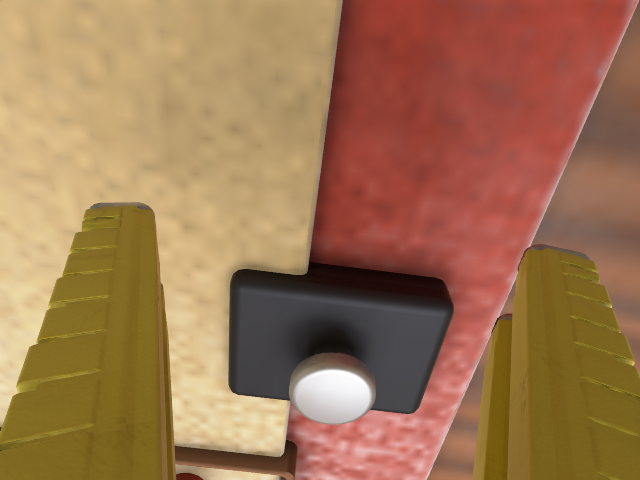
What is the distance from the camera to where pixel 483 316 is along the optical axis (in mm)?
238

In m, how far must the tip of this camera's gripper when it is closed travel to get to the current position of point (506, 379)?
0.064

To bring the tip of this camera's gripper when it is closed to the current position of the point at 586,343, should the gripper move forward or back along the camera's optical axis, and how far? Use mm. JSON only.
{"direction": "back", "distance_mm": 55}

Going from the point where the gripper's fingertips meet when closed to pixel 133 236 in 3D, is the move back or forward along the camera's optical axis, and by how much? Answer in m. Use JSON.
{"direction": "back", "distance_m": 0.033}

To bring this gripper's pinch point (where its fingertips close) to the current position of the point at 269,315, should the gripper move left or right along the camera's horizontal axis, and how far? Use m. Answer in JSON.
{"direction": "left", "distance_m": 0.032}

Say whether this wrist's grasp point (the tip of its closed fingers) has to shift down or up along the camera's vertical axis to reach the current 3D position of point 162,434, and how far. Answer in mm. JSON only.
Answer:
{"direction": "down", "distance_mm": 20}

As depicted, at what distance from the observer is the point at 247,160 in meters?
0.182

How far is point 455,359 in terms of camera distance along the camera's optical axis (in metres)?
0.256

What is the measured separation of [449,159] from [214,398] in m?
0.205

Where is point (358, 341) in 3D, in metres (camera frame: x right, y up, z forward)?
(0.021, -0.055, 0.218)

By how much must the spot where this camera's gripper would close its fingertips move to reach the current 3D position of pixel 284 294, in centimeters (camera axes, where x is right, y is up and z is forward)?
(-2.3, -1.5, 5.9)

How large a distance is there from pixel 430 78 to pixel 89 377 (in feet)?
0.546

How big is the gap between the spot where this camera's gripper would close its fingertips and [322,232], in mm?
71

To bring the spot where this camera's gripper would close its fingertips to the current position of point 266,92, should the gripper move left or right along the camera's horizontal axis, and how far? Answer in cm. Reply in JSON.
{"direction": "left", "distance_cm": 2.7}

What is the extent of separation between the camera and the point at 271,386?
23.8 cm

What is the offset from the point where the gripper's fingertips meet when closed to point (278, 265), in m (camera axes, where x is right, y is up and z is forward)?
(-0.027, -0.001, 0.063)

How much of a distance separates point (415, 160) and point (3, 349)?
0.877ft

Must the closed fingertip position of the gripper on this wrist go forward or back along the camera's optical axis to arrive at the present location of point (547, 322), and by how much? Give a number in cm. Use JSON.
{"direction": "back", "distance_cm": 4.8}

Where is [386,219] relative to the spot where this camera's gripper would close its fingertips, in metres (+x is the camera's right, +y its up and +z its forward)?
(0.029, 0.023, 0.063)

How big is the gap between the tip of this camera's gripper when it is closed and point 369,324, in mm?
76
